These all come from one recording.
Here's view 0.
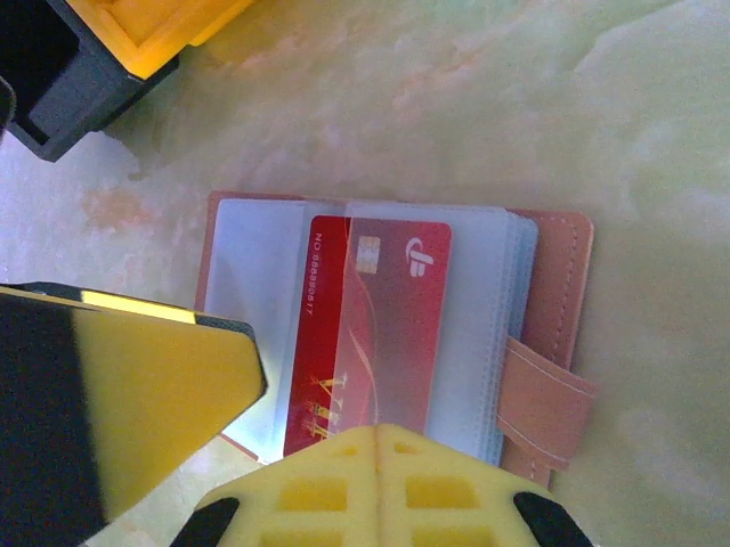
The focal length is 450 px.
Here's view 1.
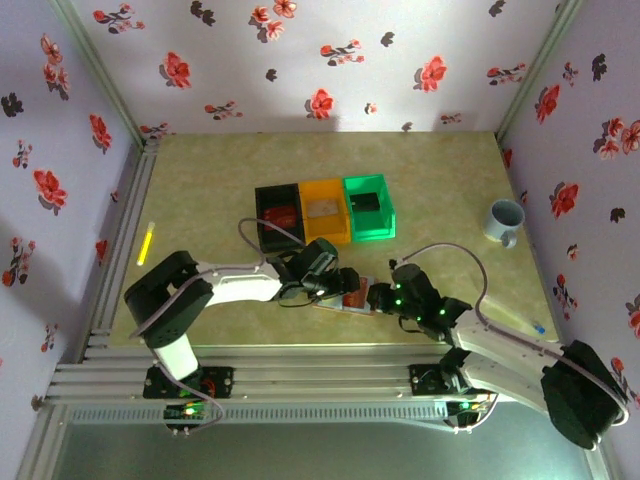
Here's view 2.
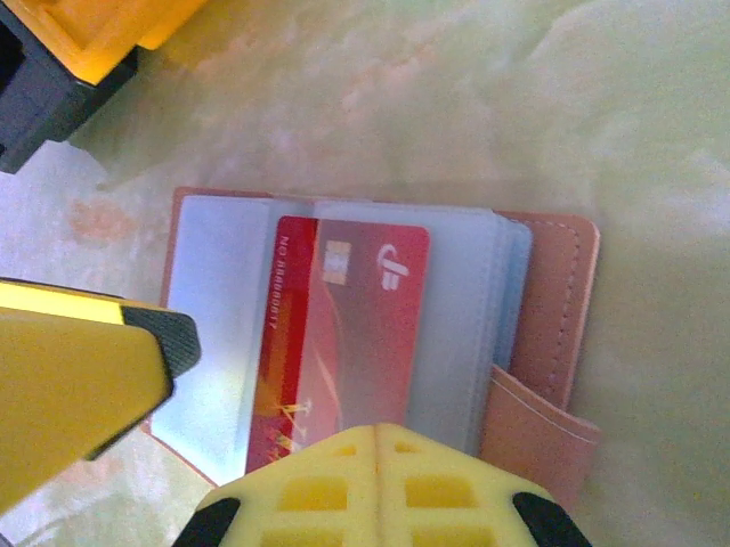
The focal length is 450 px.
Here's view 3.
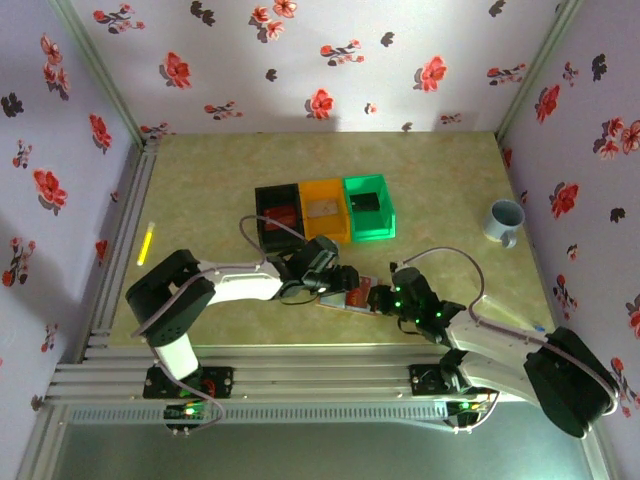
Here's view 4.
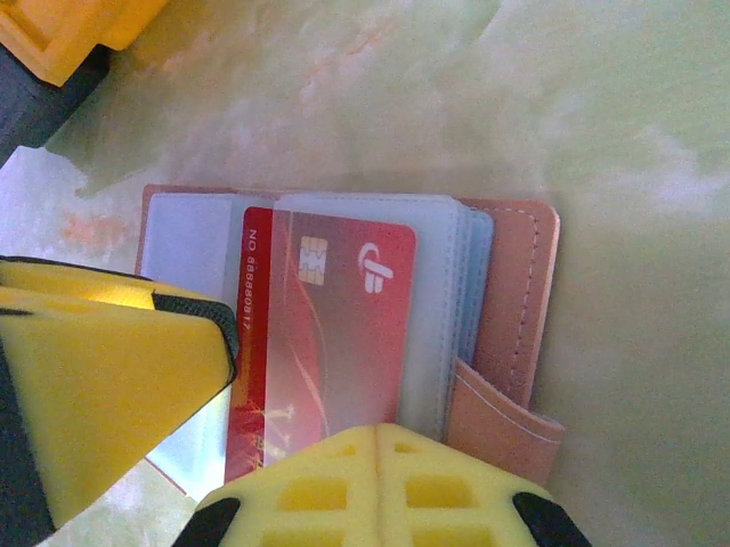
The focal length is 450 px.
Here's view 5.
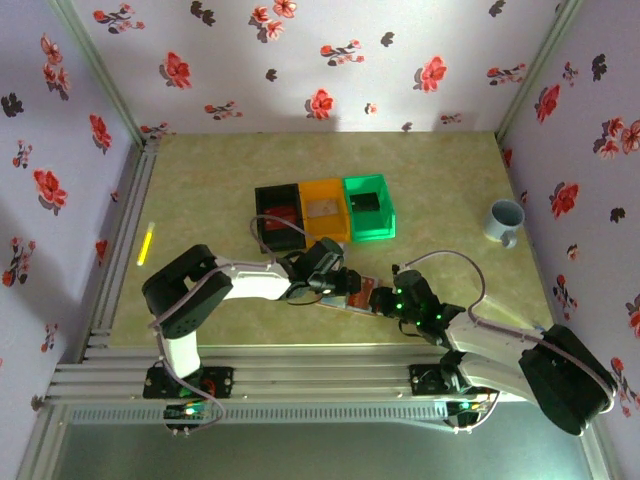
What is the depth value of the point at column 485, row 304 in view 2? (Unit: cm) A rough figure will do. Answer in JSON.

{"value_cm": 9}

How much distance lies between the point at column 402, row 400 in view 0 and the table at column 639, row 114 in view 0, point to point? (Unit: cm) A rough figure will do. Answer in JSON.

{"value_cm": 9}

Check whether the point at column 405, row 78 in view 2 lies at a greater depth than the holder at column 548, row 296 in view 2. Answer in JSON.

{"value": true}

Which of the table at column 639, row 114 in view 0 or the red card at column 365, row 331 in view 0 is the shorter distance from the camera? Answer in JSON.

{"value": "table"}

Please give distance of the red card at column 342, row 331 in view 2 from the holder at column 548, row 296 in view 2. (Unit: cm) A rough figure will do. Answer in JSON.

{"value_cm": 5}

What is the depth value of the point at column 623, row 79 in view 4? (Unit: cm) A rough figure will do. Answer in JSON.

{"value_cm": 8}

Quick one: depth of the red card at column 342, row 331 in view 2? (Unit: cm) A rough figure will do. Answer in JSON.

{"value_cm": 11}

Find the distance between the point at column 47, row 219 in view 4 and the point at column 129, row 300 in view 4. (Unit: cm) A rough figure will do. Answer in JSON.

{"value_cm": 21}

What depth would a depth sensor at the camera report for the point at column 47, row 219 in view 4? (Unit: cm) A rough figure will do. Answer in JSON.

{"value_cm": 27}

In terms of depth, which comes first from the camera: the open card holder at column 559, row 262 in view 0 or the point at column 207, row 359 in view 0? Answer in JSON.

{"value": "point at column 207, row 359 in view 0"}

